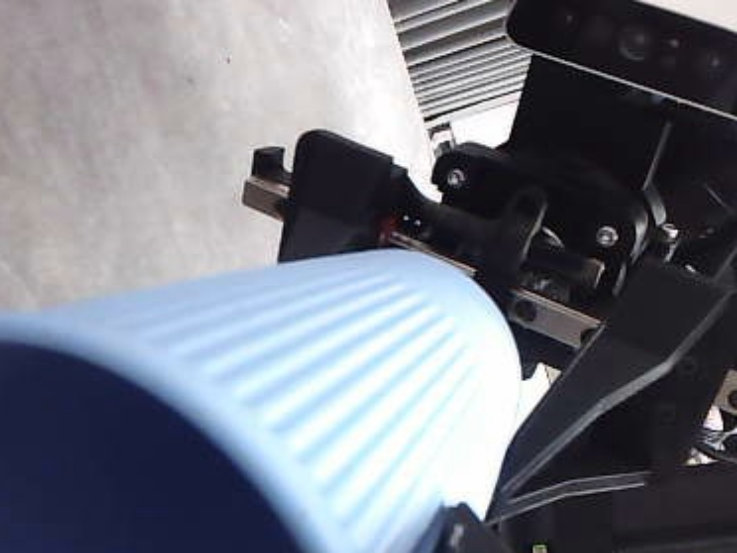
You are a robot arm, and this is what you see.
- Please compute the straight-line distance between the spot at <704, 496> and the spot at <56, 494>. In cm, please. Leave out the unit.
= 48.8
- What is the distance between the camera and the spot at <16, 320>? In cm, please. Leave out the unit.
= 9.3
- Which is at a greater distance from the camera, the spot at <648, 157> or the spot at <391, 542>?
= spot at <648, 157>
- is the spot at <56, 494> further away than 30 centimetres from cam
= No.
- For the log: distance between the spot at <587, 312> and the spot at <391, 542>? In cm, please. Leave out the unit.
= 15.5
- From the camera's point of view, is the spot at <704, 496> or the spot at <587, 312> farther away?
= spot at <704, 496>
